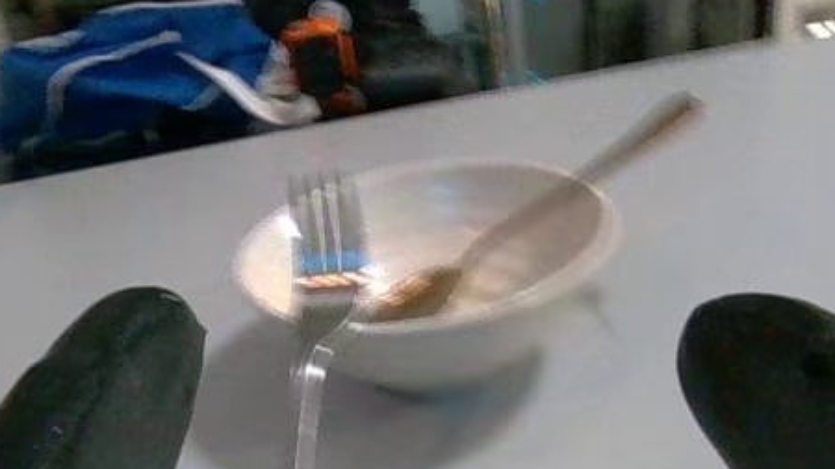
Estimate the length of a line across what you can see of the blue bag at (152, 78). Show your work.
Actual size ≈ 12.8 cm
Endpoints: (146, 4), (157, 122)
Apparent size = sqrt((157 - 146)^2 + (122 - 4)^2) = 119 px
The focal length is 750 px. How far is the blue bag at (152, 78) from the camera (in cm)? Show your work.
Depth = focal length * actual size / apparent size = 750 * 12.8 / 119 = 80.7 cm
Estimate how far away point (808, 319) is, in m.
0.08
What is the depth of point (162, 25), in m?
0.78
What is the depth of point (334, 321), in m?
0.26
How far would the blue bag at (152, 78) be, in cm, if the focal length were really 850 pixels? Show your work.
Depth = focal length * actual size / apparent size = 850 * 12.8 / 119 = 91.4 cm
